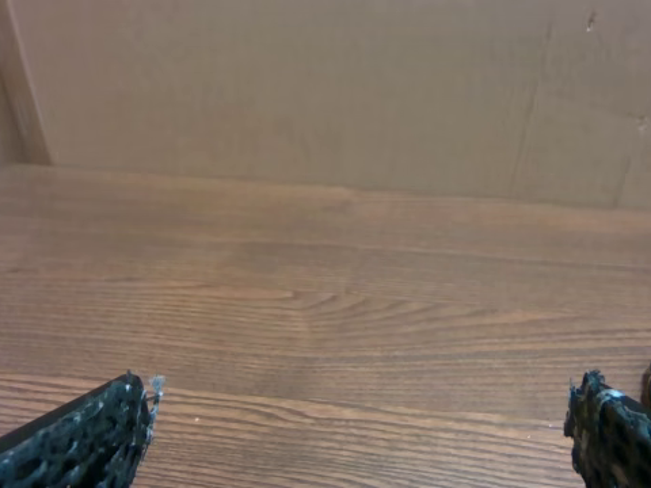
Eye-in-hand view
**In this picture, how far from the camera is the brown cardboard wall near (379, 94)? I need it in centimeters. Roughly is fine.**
Looks like 56 cm.

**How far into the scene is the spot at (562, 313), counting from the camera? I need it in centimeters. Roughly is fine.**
It's 38 cm away.

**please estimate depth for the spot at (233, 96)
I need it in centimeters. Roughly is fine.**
60 cm, roughly.

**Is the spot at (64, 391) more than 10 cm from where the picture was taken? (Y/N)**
Y.

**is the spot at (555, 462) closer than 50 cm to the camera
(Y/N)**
Y.

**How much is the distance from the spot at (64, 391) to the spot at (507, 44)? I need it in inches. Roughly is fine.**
I'd say 22 in.

